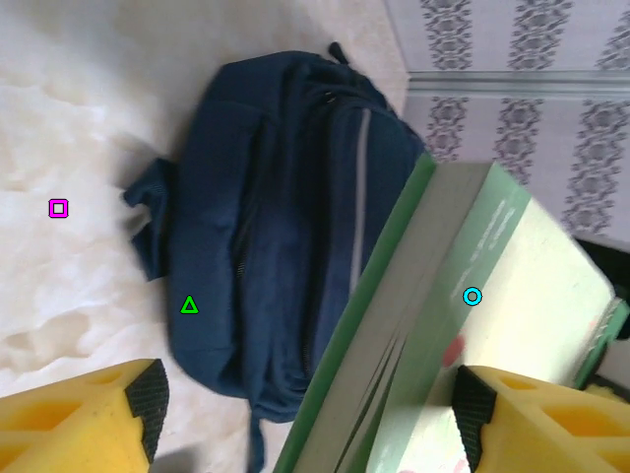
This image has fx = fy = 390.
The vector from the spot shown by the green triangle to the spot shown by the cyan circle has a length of 177mm.
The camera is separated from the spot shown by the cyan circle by 92mm.
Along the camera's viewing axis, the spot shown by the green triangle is 229mm out.
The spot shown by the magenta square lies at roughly 180mm from the camera.
